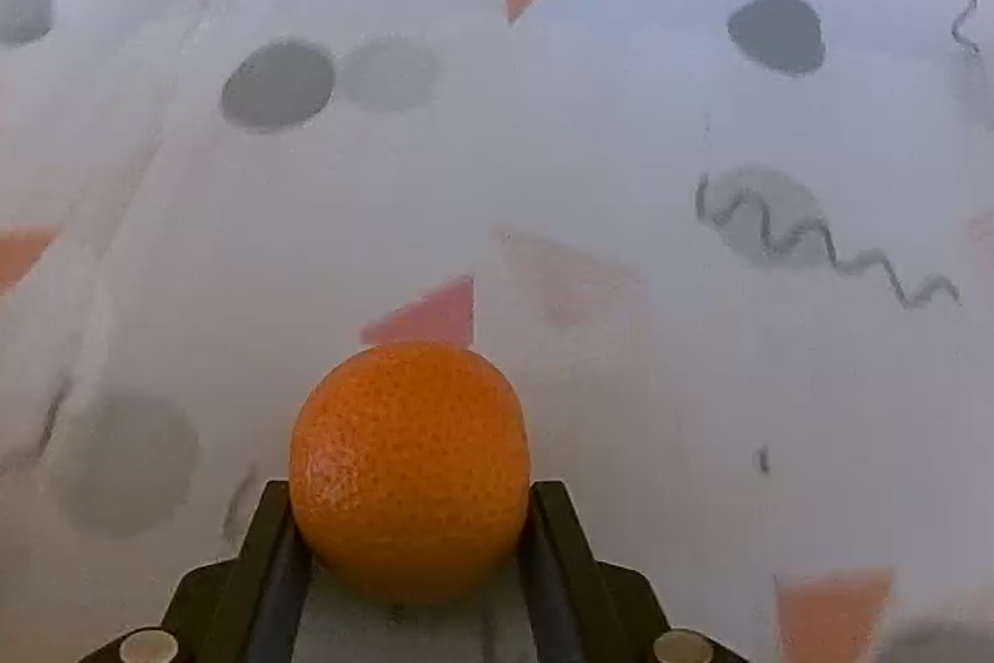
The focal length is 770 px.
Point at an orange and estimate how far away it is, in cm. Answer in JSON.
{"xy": [412, 465], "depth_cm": 9.9}
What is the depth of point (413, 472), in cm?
9.9
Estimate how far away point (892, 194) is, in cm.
16.3
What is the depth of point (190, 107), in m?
0.19
